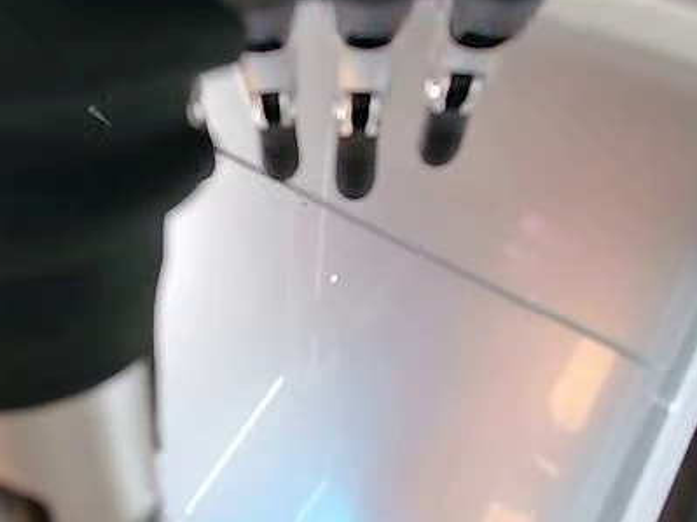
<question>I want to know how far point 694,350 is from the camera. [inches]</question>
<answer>Relative to the camera, point 694,350 sits at a depth of 19.5 inches.</answer>
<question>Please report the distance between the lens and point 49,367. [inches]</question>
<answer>Measured from the camera, point 49,367 is 2.6 inches away.</answer>
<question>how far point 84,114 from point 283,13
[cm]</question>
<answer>The vector from point 84,114 to point 283,13 has a length of 6.8 centimetres.</answer>
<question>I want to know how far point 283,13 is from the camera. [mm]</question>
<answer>In this image, the depth of point 283,13 is roughly 114 millimetres.</answer>
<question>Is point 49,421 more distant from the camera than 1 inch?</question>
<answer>yes</answer>
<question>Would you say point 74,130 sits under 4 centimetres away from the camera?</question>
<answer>no</answer>
